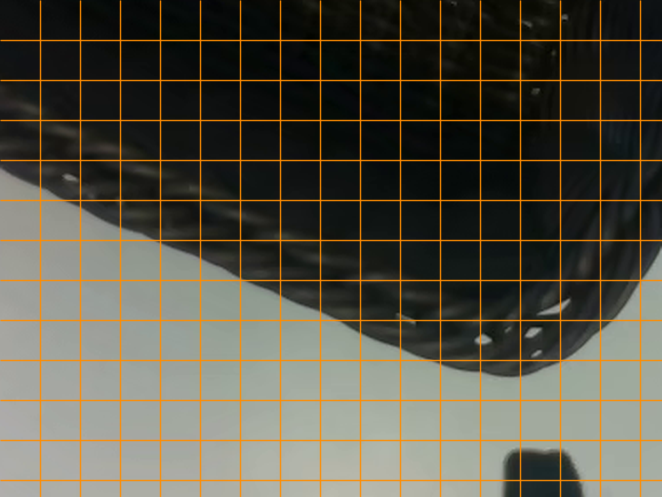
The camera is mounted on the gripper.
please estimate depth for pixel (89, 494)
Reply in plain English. Pixel (89, 494) appears at a camera distance of 24.5 centimetres.
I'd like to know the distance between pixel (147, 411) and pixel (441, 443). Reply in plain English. The direct distance between pixel (147, 411) and pixel (441, 443) works out to 7.6 centimetres.
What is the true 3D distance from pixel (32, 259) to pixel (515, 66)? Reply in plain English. A straight line from pixel (32, 259) to pixel (515, 66) would be 13.5 centimetres long.
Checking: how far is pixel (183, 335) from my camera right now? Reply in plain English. From the lens, pixel (183, 335) is about 24.1 centimetres away.
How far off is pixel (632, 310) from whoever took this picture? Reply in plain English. Pixel (632, 310) is at a depth of 21.9 centimetres.
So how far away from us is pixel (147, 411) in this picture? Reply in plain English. In camera coordinates, pixel (147, 411) has a depth of 24.2 centimetres.
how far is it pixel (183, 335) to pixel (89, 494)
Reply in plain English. Between pixel (183, 335) and pixel (89, 494), the distance is 4.8 centimetres.
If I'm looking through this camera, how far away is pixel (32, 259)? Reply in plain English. In this image, the depth of pixel (32, 259) is roughly 24.8 centimetres.
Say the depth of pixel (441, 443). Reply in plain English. The depth at pixel (441, 443) is 22.8 centimetres.
